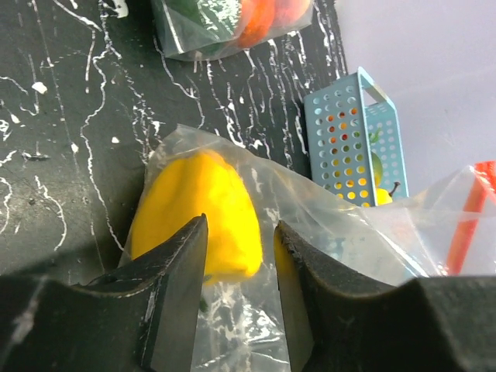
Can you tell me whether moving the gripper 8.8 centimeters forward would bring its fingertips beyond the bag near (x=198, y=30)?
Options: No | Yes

No

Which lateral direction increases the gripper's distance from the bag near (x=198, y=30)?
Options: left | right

right

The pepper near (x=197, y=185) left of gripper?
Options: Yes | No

Yes

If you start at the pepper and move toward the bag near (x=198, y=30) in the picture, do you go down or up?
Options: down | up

up

